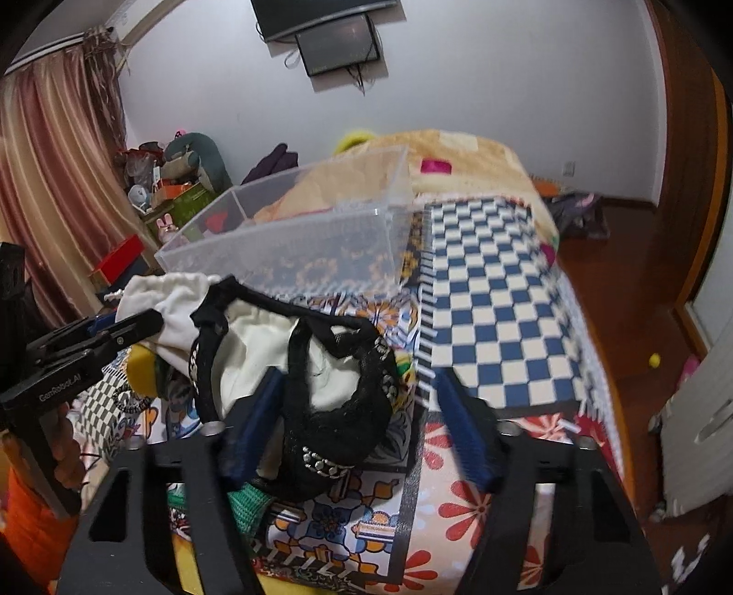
| black-trimmed white bag pixel | (316, 366) |
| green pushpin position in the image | Not in this picture. |
| pixel (589, 265) depth estimate | 97.0 cm. |
| pixel of the green cloth | (248, 504) |
